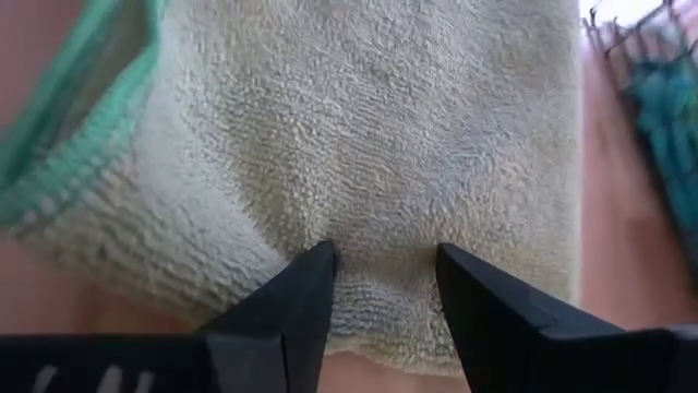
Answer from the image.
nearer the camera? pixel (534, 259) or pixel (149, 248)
pixel (149, 248)
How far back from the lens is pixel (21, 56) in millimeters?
82
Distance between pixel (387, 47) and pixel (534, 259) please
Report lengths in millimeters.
95
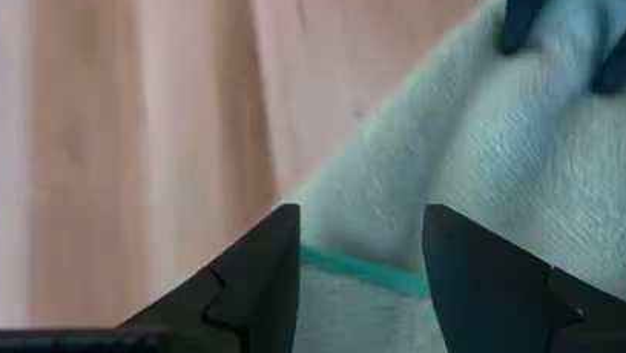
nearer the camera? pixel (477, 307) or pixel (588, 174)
pixel (477, 307)
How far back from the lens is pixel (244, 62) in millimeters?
176
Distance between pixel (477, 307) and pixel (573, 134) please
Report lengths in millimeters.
97
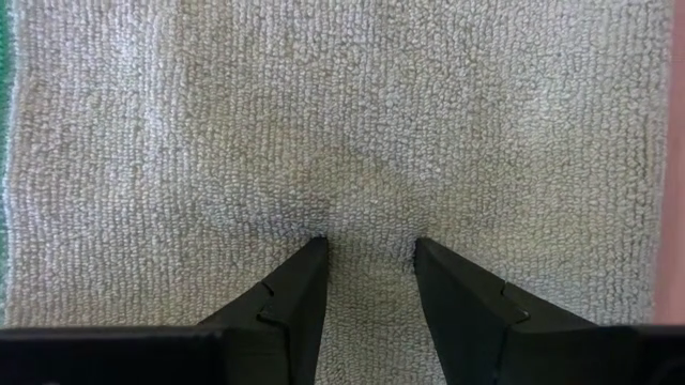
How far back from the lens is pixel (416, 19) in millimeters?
99
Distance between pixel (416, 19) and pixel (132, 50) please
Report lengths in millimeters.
82
